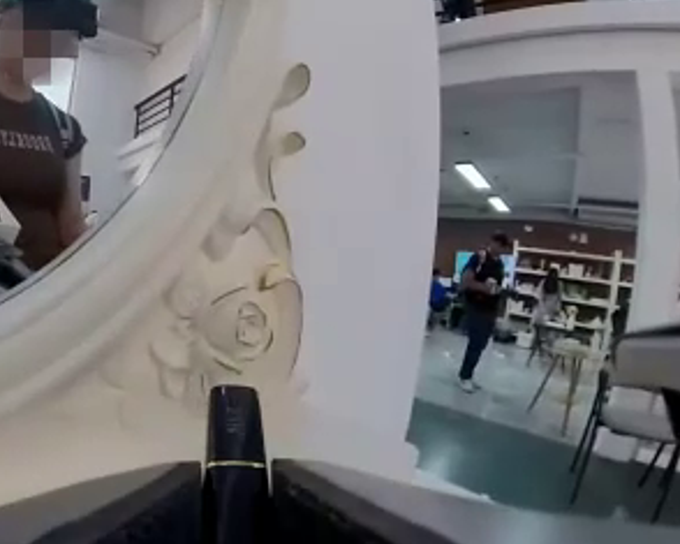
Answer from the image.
Operator: Checking: how far is the surface at x=47, y=390 from my camera right now (m)? Answer in a sentence.
Robot: The surface at x=47, y=390 sits about 0.135 m away.
Operator: Kindly provide the distance between the surface at x=320, y=366 and the surface at x=77, y=285. Report lengths in m. Answer in a sentence.
Robot: That's roughly 0.354 m.
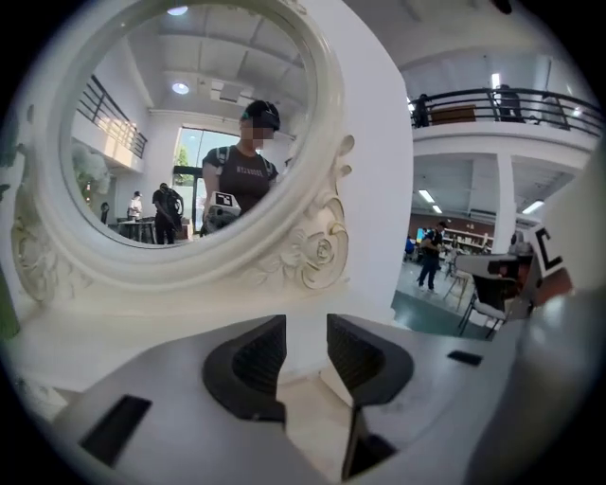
Operator: Checking: how far is the surface at x=211, y=253 from my camera right now (m)? Answer in a sentence.
Robot: The surface at x=211, y=253 sits about 0.154 m away.
Operator: Kindly provide the distance between the surface at x=308, y=215 and the surface at x=271, y=245. Report lengths in m. Answer in a sentence.
Robot: That's roughly 0.078 m.
